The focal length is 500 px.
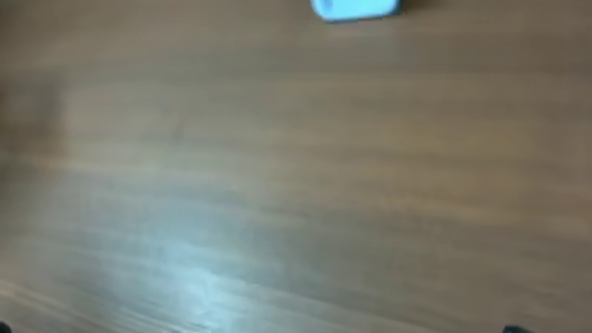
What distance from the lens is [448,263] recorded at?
0.343 m

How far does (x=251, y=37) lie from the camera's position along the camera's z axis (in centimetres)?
58.6

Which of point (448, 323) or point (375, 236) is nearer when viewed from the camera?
point (448, 323)

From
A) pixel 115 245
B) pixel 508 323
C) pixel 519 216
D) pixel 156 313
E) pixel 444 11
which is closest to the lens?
pixel 508 323

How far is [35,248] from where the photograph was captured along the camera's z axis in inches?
18.67

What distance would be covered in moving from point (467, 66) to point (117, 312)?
14.48 inches

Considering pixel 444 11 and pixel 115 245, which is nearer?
pixel 115 245

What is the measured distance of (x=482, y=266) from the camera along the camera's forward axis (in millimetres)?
335

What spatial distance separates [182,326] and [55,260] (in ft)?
0.552

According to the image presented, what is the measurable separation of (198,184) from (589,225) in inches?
12.17

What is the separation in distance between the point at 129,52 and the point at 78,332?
39.5cm

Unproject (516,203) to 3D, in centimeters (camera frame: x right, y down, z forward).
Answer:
(15.1, 2.6, 35.5)

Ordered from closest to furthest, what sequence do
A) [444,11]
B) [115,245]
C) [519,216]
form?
[519,216] → [115,245] → [444,11]

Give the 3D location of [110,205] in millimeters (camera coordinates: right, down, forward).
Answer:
(-184, 39, 480)

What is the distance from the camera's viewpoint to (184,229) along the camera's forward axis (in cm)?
43.1

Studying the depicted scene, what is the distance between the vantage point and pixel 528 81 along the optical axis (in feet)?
1.379

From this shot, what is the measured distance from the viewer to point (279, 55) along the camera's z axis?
547 millimetres

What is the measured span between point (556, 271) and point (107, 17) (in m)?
0.690

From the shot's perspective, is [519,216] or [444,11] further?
[444,11]

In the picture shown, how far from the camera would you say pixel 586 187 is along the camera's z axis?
34.8cm

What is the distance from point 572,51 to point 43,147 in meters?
0.561

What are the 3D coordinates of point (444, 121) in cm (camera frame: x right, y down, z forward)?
(12.1, -3.7, 42.0)

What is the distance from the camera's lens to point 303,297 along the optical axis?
35.8cm
